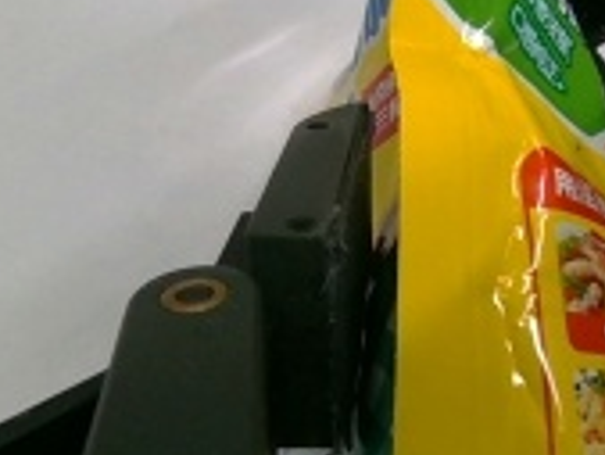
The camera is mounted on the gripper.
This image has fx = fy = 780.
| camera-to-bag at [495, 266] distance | 82 mm |
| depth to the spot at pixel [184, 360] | 68 mm |
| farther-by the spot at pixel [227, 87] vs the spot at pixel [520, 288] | 202 mm |
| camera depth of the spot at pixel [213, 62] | 284 mm |
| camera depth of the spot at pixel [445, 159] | 87 mm |
